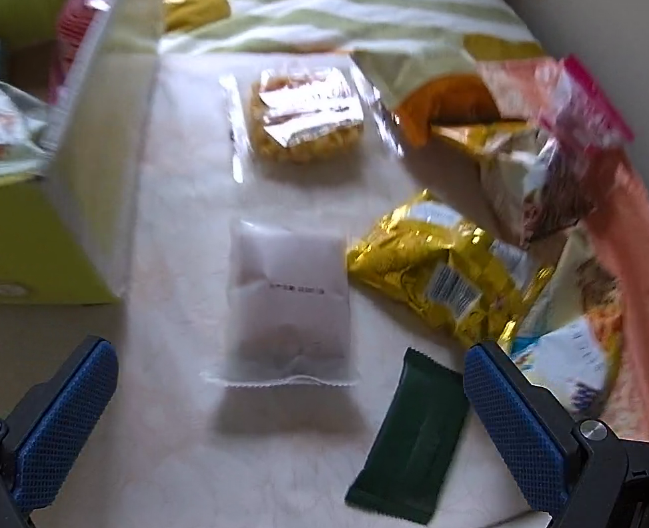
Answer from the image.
<question>How far back from the lens is the spot at <57, 163> (centimetres)?</question>
<answer>12.1 cm</answer>
<question>How far from the camera would you say the spot at <133, 231> is (centimetres)?</question>
<answer>24.9 cm</answer>
<question>How far away from the viewer does the spot at <515, 195> sit (centimetres)?</question>
<answer>26.3 cm</answer>
<question>Kindly provide the distance between the spot at <198, 15> and the spot at <365, 496>. [centimetres]</question>
<answer>80.4 cm</answer>
<question>How far are the spot at <57, 163> and the spot at <133, 231> from each other (centimetres)?</question>
<answer>13.3 cm</answer>
<question>The spot at <171, 392> or the spot at <166, 261>: which one is nearer the camera?</question>
<answer>the spot at <171, 392></answer>
<question>Does the camera see the spot at <198, 15> at a greater distance than the spot at <365, 496>?</question>
<answer>yes</answer>
